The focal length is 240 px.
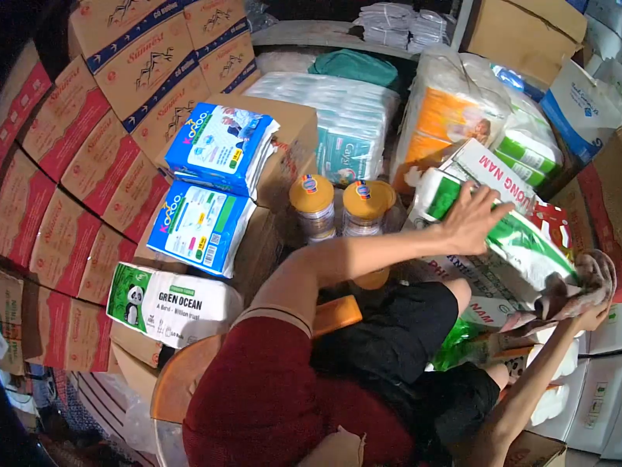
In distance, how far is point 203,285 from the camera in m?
0.472

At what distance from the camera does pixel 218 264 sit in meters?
0.465

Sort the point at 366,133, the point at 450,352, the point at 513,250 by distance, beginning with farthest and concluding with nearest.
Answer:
the point at 366,133 > the point at 450,352 > the point at 513,250

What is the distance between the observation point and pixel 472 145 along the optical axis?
57.1 cm

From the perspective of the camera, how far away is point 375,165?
1030 millimetres

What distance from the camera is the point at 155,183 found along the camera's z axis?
833 mm

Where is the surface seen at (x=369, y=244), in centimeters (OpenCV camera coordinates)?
(7.8, 1.5, 31.5)

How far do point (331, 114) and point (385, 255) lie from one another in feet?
2.781

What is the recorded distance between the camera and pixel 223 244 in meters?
0.472

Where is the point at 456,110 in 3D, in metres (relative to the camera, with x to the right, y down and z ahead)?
(0.428, -0.379, 0.557)

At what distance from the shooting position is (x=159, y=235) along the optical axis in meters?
0.462

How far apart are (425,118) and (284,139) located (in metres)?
0.468

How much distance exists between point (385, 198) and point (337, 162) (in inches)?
13.67

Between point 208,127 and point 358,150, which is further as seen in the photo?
point 358,150

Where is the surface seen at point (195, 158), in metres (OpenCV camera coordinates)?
(-0.253, -0.160, 0.458)

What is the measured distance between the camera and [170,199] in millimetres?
488

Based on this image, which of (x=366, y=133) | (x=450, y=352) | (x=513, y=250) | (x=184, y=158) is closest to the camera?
(x=513, y=250)

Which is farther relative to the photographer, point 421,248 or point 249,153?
point 249,153

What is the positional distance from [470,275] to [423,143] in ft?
1.612

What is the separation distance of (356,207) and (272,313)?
1.636 feet

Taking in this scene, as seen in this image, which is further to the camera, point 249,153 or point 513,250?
point 249,153

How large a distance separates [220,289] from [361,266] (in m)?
0.306

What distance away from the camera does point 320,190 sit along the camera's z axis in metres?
0.696
